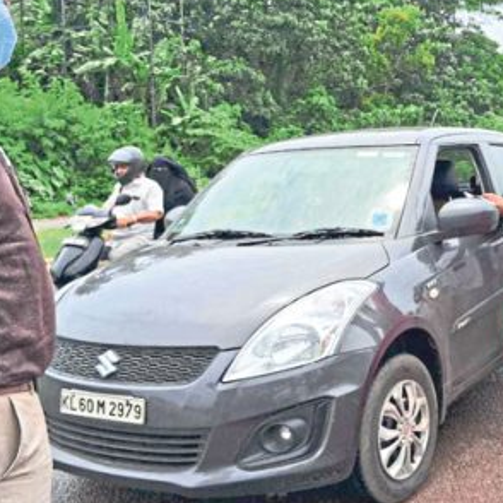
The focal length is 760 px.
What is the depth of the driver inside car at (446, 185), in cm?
429.7
